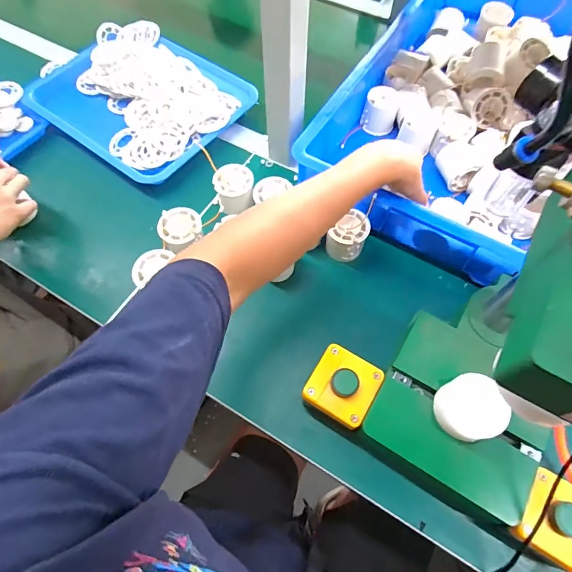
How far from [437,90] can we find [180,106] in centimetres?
41.8

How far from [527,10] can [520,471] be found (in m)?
0.813

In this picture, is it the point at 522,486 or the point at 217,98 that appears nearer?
the point at 522,486

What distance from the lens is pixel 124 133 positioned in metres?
0.659

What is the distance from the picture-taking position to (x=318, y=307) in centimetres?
55.8

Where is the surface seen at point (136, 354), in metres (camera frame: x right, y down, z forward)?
(-0.091, 0.042, 0.240)

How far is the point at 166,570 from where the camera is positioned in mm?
218

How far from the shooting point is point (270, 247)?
1.149 ft

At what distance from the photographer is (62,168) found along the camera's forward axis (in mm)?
648

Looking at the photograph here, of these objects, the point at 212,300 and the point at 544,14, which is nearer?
the point at 212,300

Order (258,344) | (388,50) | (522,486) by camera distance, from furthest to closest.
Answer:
(388,50) > (258,344) > (522,486)

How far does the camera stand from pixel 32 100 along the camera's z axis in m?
0.687

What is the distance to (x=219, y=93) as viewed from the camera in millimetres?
695

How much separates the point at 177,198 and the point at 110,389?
0.472 metres

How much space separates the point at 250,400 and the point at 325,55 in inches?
39.67

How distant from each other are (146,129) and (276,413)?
0.485 meters

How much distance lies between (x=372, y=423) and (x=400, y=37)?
0.643 m

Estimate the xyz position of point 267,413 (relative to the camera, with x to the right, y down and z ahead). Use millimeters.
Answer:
(-25, 172, 530)

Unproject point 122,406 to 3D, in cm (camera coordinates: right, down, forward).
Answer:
(-9.0, 6.6, 21.6)

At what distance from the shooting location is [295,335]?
0.553 m

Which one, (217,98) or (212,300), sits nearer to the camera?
(212,300)

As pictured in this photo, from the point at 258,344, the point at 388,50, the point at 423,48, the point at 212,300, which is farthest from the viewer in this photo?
the point at 423,48

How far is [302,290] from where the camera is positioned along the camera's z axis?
0.556 m
